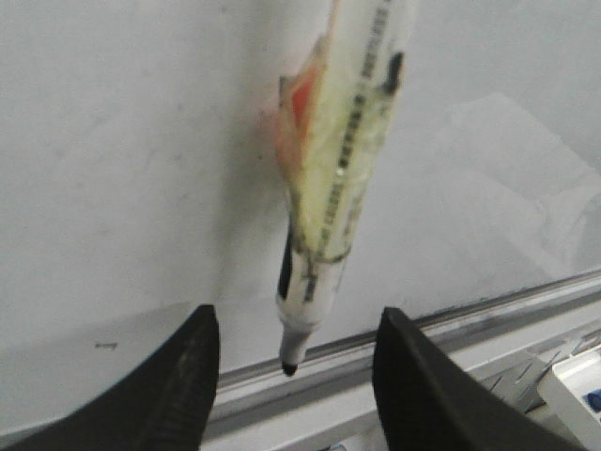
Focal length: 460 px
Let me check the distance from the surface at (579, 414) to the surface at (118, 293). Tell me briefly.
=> That's roughly 41 centimeters.
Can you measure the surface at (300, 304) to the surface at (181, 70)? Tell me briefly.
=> That's roughly 6 centimeters.
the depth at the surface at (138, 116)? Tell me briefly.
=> Roughly 9 centimeters.
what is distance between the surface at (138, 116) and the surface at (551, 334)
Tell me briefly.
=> Around 32 centimeters, point to point.
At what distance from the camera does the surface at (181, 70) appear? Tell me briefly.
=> 9 centimeters from the camera.
